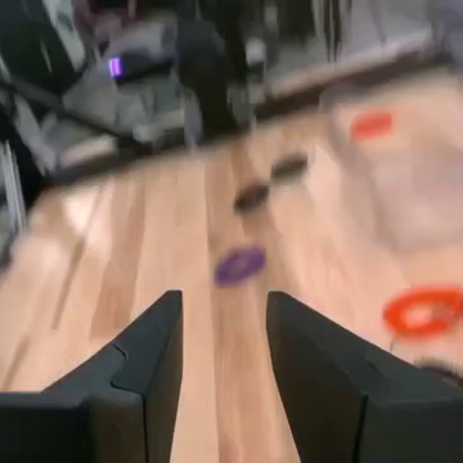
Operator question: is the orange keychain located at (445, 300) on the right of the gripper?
Yes
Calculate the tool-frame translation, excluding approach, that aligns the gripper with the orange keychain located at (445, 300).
Right 7.6 inches, then down 4.2 inches.
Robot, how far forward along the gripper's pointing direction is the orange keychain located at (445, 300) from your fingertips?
About 7.5 inches.
